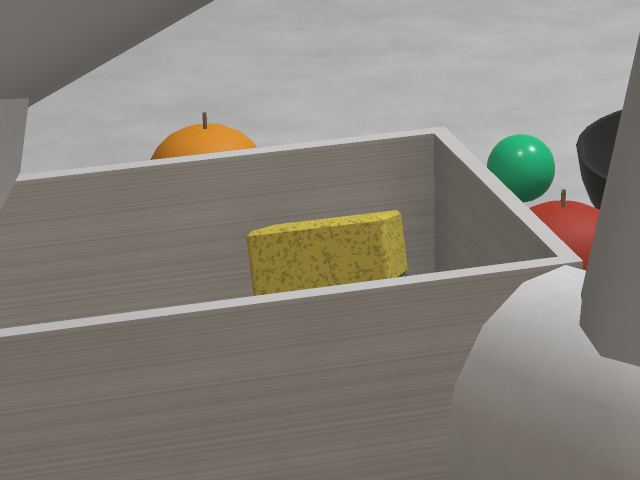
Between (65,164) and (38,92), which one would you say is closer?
(38,92)

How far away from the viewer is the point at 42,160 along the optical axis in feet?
5.266

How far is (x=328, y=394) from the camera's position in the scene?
1094 mm

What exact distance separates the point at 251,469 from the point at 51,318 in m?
0.200

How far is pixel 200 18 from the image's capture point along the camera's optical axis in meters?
1.906

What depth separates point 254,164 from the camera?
1.253 meters

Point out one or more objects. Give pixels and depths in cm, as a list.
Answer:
- ball (523,165): 148.7 cm

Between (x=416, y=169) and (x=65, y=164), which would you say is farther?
(x=65, y=164)

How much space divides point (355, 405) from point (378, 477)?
0.040m

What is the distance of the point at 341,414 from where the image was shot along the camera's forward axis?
3.606ft

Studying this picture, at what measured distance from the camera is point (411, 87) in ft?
5.684

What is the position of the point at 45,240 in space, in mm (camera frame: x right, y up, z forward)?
(-141, 0, 1236)

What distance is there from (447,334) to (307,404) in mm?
71

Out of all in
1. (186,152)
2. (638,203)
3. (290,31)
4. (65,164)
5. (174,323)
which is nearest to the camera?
(638,203)

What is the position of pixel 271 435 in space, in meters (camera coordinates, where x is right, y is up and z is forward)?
(-0.022, -0.089, 1.093)

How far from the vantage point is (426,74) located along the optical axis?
176.0cm

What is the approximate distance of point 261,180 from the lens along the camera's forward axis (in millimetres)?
1257

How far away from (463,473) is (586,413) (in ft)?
0.213
